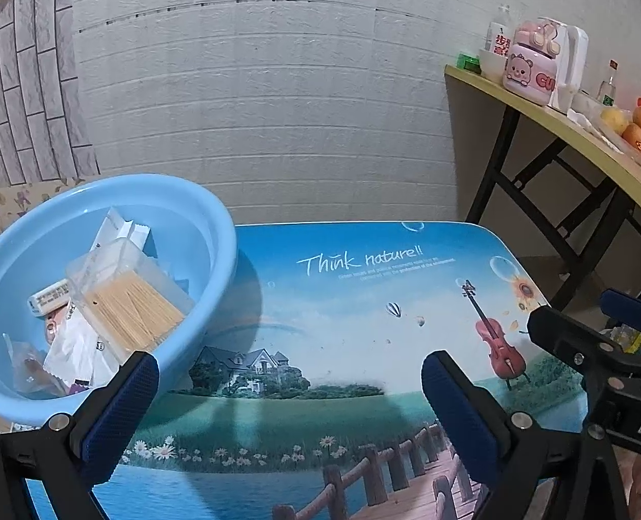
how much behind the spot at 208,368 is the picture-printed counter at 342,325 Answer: 5.0cm.
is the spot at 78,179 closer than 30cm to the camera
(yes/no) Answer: No.
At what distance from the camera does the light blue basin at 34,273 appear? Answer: 21.7cm.
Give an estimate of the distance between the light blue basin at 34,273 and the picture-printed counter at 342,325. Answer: 31.4cm.
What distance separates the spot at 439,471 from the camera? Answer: 18.3cm.
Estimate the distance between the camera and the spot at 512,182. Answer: 68.2cm.
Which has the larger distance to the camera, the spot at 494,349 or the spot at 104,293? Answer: The spot at 494,349.
